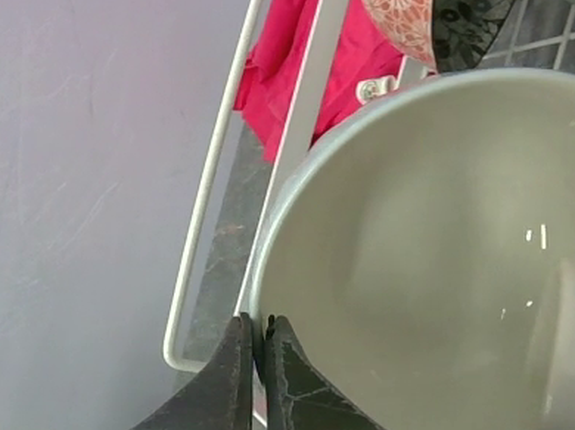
Measured from the camera, the surface at (x=71, y=52) is 0.60 m away.
Measured from the camera, the farther of the surface at (x=438, y=411) and the surface at (x=87, y=357) is the surface at (x=87, y=357).
Measured from the camera, the surface at (x=435, y=314) is 0.16 m away.
The surface at (x=518, y=270) sits 0.16 m from the camera.
From the lens, the surface at (x=330, y=218) is about 0.15 m away.
The surface at (x=363, y=248) sits 0.15 m from the camera.
